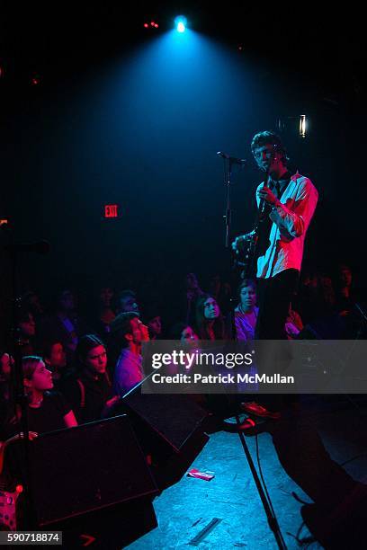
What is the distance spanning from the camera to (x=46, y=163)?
792cm

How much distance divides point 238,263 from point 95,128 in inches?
154

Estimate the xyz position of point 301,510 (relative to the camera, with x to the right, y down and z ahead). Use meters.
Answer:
(0.70, 1.40, 2.68)

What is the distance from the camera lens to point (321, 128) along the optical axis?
6777 mm

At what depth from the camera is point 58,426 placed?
10.7 ft

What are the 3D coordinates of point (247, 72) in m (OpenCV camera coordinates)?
(1.03, -3.24, 7.23)

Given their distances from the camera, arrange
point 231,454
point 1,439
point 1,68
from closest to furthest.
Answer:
1. point 1,439
2. point 231,454
3. point 1,68

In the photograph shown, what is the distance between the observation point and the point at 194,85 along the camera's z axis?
25.1ft

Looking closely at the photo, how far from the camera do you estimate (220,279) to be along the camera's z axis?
287 inches

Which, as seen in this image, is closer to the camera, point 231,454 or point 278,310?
point 231,454

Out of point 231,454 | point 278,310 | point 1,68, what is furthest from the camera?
point 1,68

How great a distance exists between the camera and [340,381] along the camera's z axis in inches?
207

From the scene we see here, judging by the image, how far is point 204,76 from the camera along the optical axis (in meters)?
7.52

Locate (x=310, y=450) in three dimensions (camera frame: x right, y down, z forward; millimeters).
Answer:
(1005, 1388, 3572)

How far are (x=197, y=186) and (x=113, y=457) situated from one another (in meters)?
5.85

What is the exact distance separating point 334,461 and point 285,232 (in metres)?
2.58

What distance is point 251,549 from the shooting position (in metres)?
2.34

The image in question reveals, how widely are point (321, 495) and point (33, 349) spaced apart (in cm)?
351

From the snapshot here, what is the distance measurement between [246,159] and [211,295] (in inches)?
84.1

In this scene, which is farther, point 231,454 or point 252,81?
point 252,81

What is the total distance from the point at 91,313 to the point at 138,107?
3.81m

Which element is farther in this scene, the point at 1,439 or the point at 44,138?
the point at 44,138

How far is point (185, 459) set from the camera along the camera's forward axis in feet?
11.4
